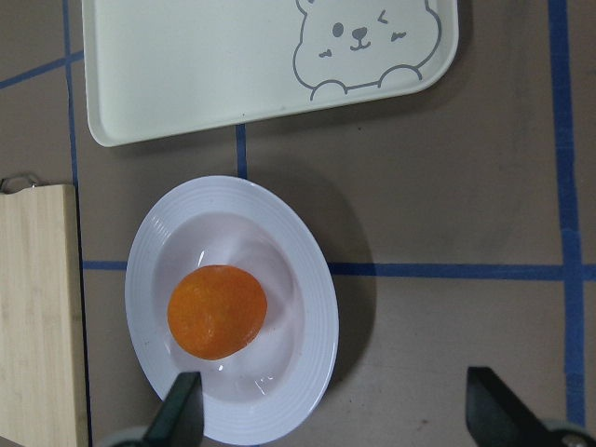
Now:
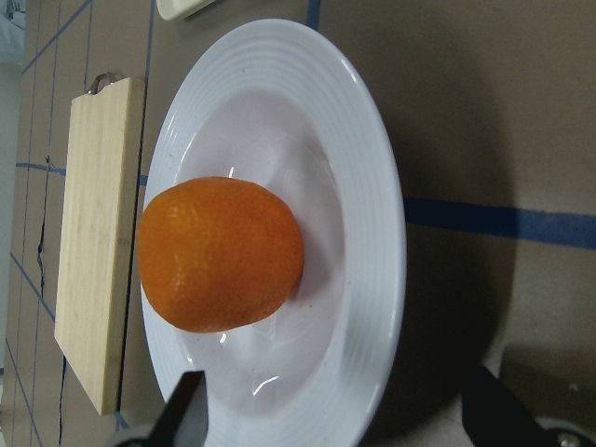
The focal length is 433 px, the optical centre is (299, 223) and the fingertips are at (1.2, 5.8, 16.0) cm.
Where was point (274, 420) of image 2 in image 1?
[274, 395]
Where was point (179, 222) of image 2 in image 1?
[206, 299]
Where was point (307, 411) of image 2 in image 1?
[296, 381]
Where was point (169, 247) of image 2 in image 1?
[204, 314]
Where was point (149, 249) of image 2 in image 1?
[186, 317]
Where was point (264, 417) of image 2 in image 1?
[264, 397]
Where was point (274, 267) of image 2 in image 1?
[258, 312]
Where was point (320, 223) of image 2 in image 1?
[272, 280]
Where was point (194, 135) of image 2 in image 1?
[167, 237]
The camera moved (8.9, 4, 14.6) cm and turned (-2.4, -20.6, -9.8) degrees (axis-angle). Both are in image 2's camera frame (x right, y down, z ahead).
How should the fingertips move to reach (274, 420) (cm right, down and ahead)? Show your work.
Match in image 1: (274, 395)
Lens distortion: small
With the camera's turn undone = (274, 395) rotated by (2.4, 20.6, 9.8) degrees = (403, 386)
Disparity in x = 403 - 274 = 129 px
Pixels from centre = 403 - 299 = 104 px
Depth = (focal length × move right - pixels from centre × move ahead) / disparity = (433 × 8.9 - 104 × 14.6) / 129 = (3853.7 - 1518.4) / 129 = 2335.3 / 129 = 18.1 cm
Right of the camera = (x - centre x) × depth / focal length = (274 - 299) × 18.1 / 433 = -1.0 cm
Down from the camera = (y - centre y) × depth / focal length = (420 - 223) × 18.1 / 433 = 8.2 cm
From the fingertips = (right, down, depth) - fingertips = (-1.0, 8.2, 18.1) - (1.2, 5.8, 16.0) = (-2.2, 2.4, 2.1) cm
Would the fingertips close on that exact spot? no
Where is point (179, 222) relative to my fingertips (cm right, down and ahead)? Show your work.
Match in image 1: (206, 299)
Lens distortion: small
With the camera's turn undone = (206, 299) rotated by (2.4, 20.6, 9.8) degrees = (353, 276)
Disparity in x = 353 - 179 = 174 px
Pixels from centre = 353 - 299 = 54 px
Depth = (focal length × move right - pixels from centre × move ahead) / disparity = (433 × 8.9 - 54 × 14.6) / 174 = (3853.7 - 788.4) / 174 = 3065.3 / 174 = 17.6 cm
Right of the camera = (x - centre x) × depth / focal length = (179 - 299) × 17.6 / 433 = -4.9 cm
Down from the camera = (y - centre y) × depth / focal length = (222 - 223) × 17.6 / 433 = 0.0 cm
From the fingertips = (right, down, depth) - fingertips = (-4.9, 0.0, 17.6) - (1.2, 5.8, 16.0) = (-6.1, -5.8, 1.6) cm
Would the fingertips close on that exact spot? no
